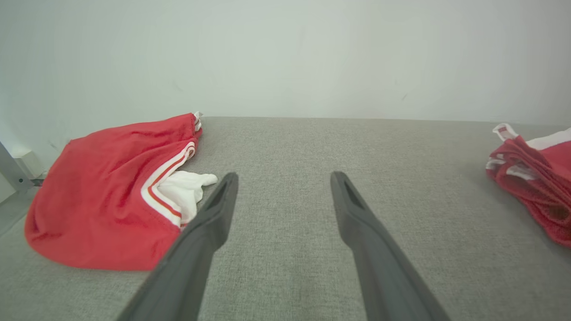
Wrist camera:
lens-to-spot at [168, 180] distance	0.27 meters.
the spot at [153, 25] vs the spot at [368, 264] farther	The spot at [153, 25].
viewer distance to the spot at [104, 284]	0.17 meters.
